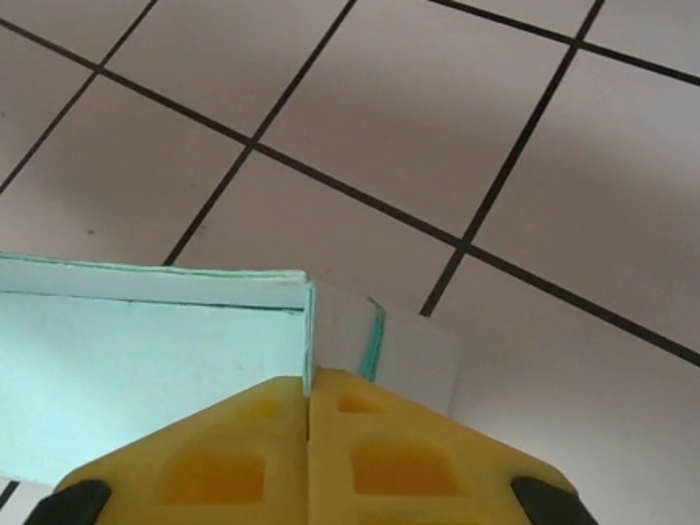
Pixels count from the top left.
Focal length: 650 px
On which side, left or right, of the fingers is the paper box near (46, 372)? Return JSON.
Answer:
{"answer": "left"}
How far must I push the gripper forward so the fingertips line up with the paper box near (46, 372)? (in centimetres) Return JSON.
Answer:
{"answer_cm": 2.8}
